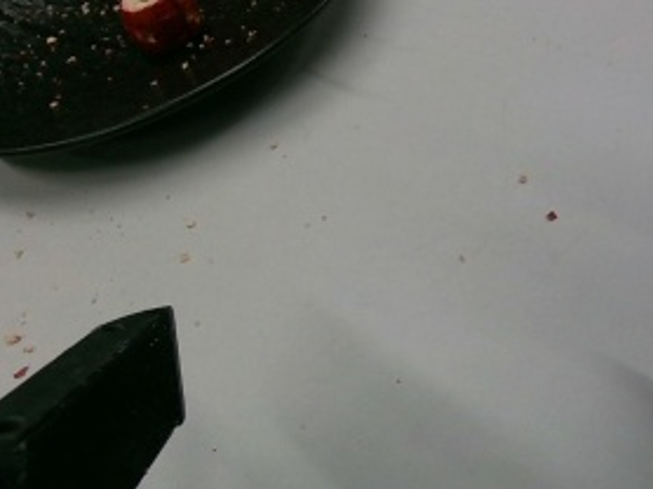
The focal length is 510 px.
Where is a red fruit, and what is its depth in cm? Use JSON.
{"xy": [160, 29], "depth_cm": 19.9}
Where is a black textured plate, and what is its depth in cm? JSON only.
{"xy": [34, 81], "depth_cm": 21.6}
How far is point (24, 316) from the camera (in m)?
0.156
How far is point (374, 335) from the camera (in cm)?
12.7
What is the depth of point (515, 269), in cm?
12.8
